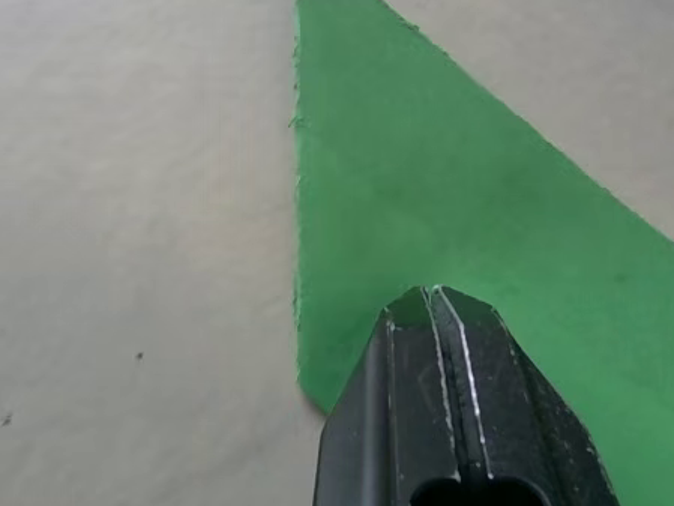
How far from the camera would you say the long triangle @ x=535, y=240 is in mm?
108 mm.
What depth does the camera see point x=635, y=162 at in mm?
131 mm.
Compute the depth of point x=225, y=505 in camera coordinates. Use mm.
85 mm.
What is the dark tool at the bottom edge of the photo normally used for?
Gripping and picking things up
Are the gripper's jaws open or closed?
Closed, or very nearly
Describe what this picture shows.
A dark, scuffed gripper points at a flat green piece with slightly rough edges lying on a pale grey surface.
